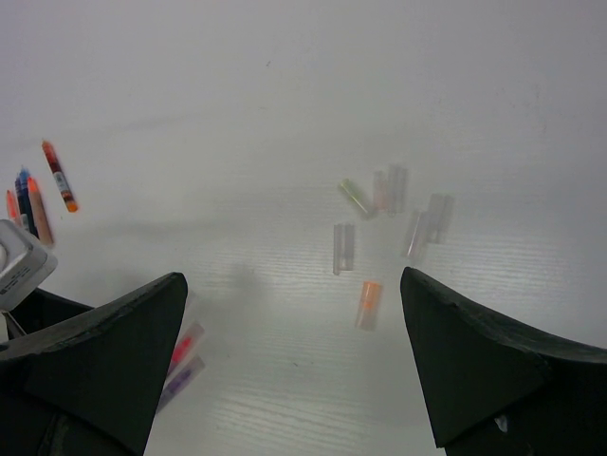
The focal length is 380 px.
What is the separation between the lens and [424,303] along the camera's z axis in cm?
11.9

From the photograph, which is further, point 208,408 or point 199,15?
point 199,15

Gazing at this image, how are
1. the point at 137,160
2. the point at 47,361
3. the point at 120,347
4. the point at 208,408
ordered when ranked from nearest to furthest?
the point at 47,361 → the point at 120,347 → the point at 208,408 → the point at 137,160

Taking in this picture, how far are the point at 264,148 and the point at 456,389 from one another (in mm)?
315

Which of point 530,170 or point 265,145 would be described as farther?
point 265,145

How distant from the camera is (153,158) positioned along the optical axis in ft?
1.371

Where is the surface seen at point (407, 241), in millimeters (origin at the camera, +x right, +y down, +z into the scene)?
(84, 9, 310)

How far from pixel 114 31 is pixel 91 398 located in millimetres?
539

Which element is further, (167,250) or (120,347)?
(167,250)

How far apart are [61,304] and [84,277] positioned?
0.095m

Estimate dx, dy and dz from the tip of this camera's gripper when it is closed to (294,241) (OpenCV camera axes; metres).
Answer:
(-0.005, -0.009, 0.193)

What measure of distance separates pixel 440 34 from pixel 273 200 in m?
0.216

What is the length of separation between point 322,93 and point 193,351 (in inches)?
10.86

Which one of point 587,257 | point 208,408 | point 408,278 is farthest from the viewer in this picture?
point 208,408

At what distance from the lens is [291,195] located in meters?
0.353

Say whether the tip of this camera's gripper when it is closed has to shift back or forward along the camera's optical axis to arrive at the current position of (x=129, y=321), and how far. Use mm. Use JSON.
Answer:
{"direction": "back", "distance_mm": 47}

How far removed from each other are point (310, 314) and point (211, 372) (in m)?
0.109

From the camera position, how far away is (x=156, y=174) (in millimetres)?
412

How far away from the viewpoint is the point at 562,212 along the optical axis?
278 mm

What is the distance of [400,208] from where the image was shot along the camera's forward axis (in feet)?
1.042

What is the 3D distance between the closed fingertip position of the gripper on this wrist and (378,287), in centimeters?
17.6

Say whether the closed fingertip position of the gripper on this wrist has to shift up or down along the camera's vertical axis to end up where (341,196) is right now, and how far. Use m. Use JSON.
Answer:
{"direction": "up", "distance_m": 0.050}

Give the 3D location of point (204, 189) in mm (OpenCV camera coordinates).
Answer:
(-104, -42, 387)

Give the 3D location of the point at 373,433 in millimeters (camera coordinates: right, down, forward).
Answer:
(53, 157, 288)

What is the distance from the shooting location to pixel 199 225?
37.9 cm

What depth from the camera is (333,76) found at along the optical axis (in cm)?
36.5

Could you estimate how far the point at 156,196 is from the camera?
1.330 ft
